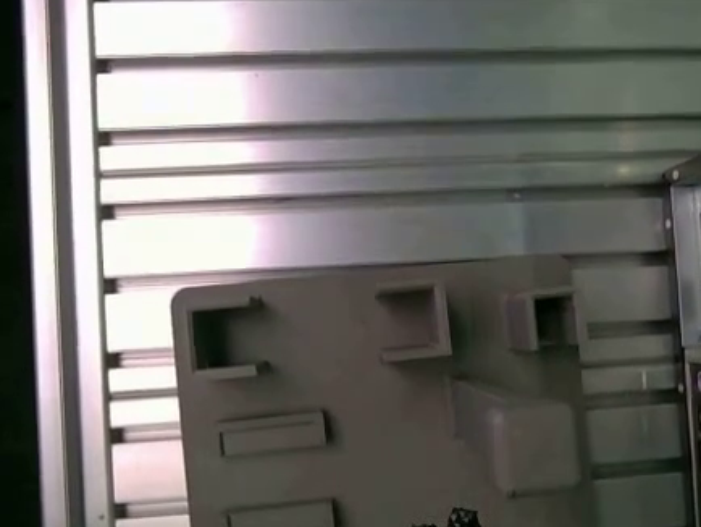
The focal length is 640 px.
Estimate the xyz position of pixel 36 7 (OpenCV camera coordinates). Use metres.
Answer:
(-0.168, -0.137, 0.363)

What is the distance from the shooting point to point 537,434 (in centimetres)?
20.2

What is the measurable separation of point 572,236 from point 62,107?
0.29 meters

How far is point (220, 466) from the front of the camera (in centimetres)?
33.4

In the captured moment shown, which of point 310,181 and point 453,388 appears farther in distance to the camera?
point 310,181

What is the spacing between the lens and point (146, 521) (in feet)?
1.11

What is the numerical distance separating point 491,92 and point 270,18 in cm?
13.0

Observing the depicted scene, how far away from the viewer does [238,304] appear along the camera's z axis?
1.007 ft

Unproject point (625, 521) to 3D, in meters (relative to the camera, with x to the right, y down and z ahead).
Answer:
(0.155, 0.145, 0.340)

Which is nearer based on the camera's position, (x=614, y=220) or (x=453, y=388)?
(x=453, y=388)

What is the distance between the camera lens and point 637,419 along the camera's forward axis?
1.137 ft

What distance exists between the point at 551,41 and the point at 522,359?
0.601ft

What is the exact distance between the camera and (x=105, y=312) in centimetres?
34.9

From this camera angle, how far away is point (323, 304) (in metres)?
0.34

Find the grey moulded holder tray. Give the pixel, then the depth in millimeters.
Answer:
[367, 393], 339 millimeters

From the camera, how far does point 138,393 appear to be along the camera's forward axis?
1.134 ft

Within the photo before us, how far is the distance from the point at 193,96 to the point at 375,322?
15.9 centimetres
